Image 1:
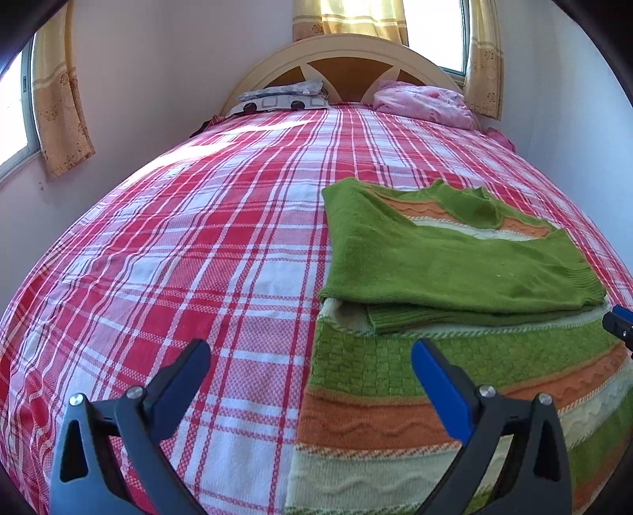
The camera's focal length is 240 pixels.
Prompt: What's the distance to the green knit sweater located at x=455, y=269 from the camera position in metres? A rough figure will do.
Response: 0.19 m

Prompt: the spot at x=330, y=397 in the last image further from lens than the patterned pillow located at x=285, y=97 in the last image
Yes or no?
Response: no

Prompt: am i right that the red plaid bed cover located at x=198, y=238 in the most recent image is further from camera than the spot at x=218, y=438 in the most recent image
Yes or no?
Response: yes

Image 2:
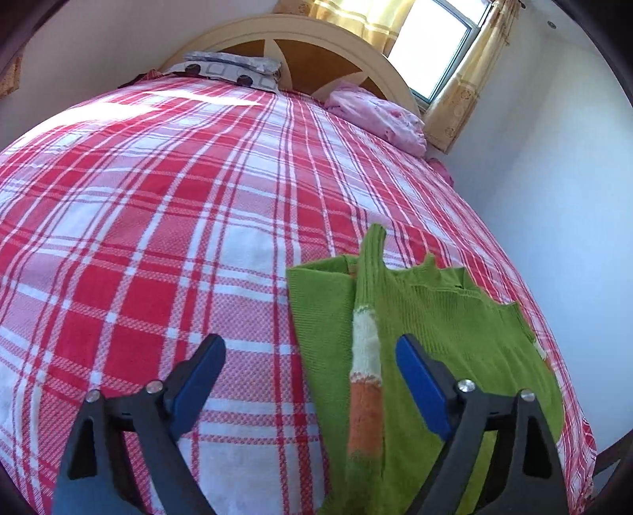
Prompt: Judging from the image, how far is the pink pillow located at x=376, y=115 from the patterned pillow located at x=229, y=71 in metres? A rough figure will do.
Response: 0.75 m

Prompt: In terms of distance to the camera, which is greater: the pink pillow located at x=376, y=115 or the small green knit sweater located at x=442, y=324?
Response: the pink pillow

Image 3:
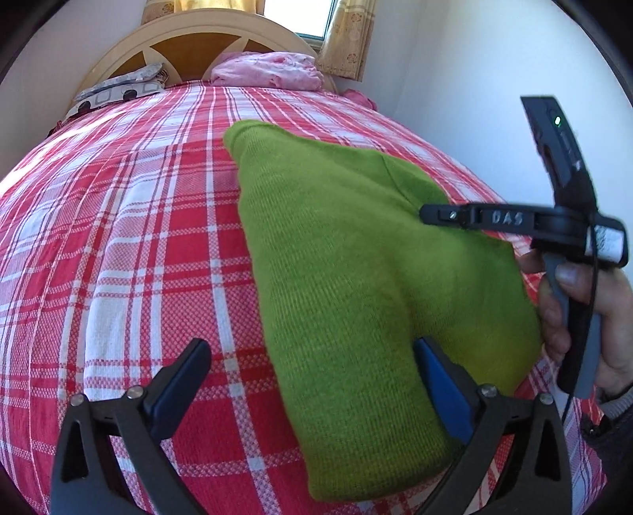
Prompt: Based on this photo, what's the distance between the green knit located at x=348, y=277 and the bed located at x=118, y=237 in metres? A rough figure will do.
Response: 0.19 m

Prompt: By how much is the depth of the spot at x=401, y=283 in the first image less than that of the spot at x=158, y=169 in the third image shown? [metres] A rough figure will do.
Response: 0.06 m

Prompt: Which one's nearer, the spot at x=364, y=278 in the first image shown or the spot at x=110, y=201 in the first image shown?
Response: the spot at x=364, y=278 in the first image shown

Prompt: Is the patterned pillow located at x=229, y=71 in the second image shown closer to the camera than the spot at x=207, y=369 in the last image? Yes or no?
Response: no

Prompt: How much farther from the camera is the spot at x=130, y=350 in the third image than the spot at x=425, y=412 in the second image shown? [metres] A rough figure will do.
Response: 0.03 m

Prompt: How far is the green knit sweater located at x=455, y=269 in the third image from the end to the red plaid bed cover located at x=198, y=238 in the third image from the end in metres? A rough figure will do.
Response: 0.28 m

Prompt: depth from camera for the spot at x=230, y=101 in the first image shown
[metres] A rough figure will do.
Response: 1.41 m

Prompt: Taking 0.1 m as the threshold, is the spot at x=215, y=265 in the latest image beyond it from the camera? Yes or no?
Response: yes

